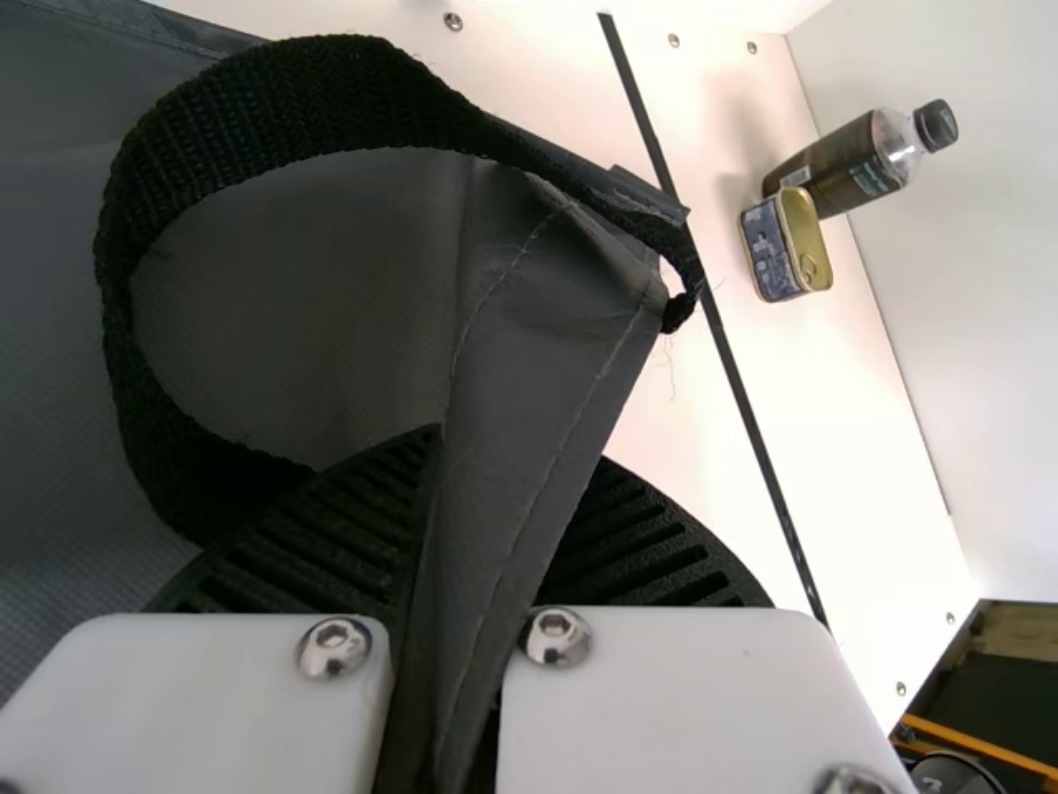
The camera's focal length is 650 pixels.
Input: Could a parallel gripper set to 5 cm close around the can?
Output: no
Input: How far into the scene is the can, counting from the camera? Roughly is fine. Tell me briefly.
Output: About 60 cm.
